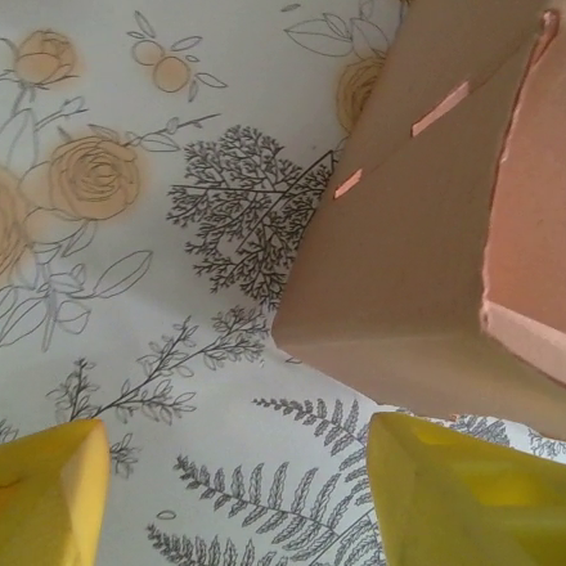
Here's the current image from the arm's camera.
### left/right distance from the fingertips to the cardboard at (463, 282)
right: 3 cm

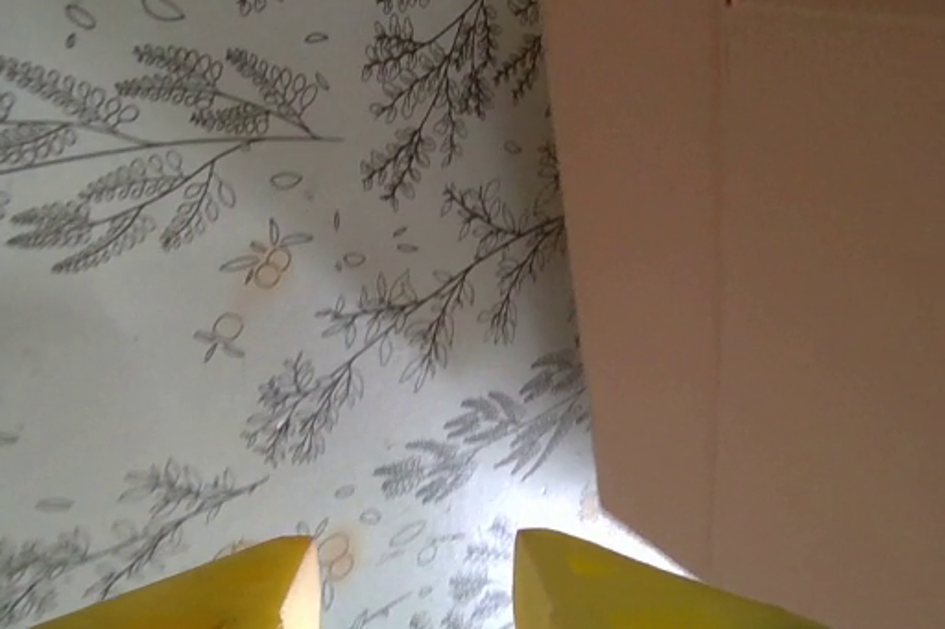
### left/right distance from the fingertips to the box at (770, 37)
right: 5 cm

